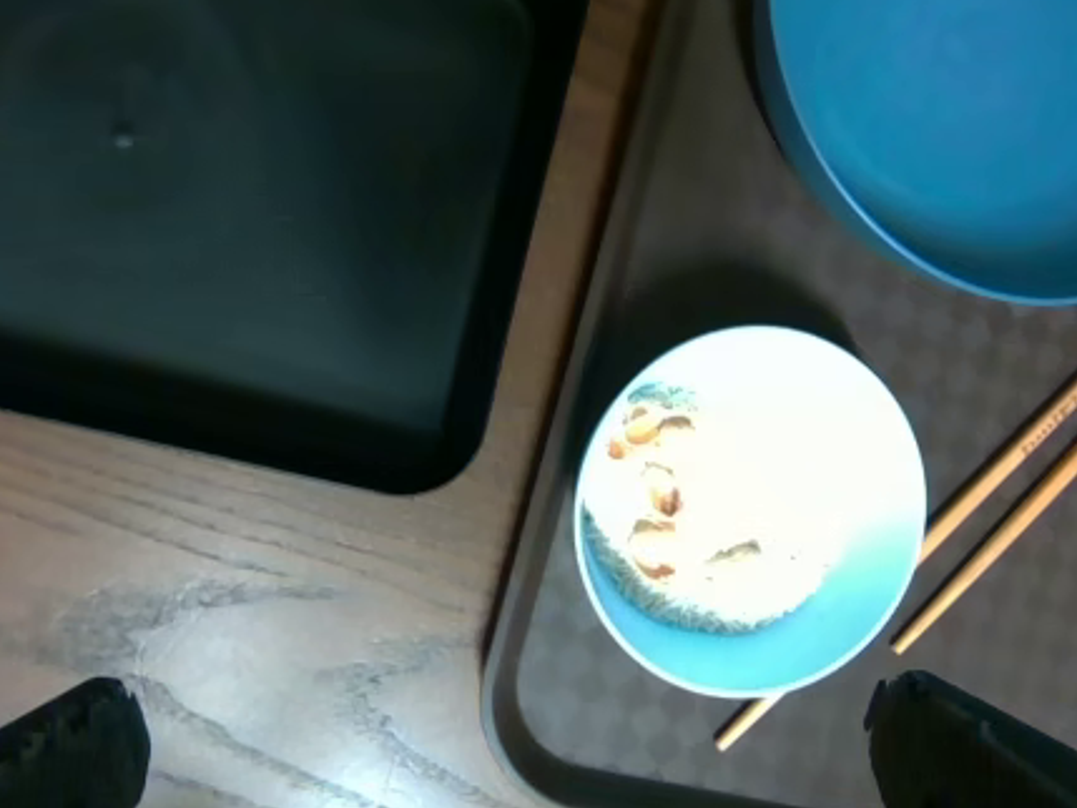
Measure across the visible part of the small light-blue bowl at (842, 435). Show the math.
Real size ≈ 12.3 cm
Edges: (749, 327), (749, 696)
Size in pixels = 696 - 327 = 369 px
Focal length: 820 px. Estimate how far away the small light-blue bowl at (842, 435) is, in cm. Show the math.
Distance = focal length * real size / size in pixels = 820 * 12.3 / 369 = 27.3 cm
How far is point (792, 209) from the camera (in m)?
0.305
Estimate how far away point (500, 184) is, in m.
0.286
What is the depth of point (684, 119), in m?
0.296
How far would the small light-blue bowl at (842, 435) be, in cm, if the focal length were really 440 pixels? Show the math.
Distance = focal length * real size / size in pixels = 440 * 12.3 / 369 = 14.7 cm
